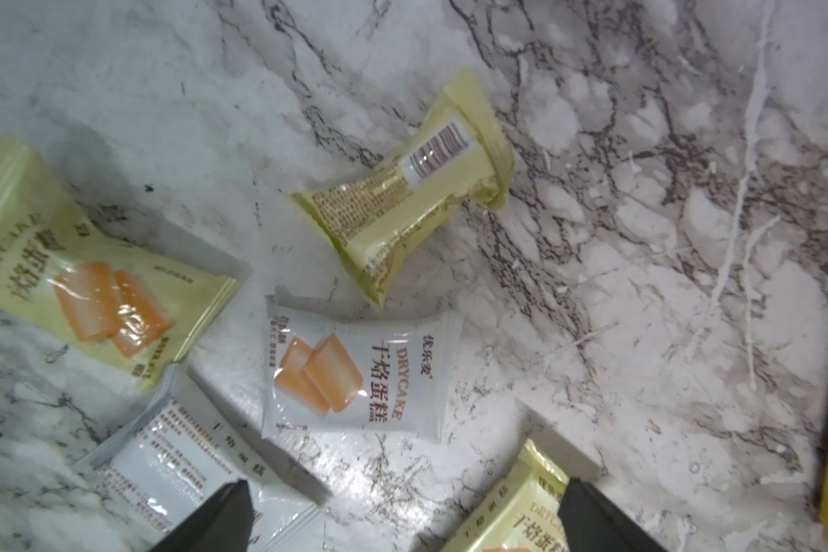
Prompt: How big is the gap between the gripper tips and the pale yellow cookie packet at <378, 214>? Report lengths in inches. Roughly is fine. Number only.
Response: 3

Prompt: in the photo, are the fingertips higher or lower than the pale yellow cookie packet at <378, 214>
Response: lower

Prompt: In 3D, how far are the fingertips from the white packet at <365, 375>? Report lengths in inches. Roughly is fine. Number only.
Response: 2

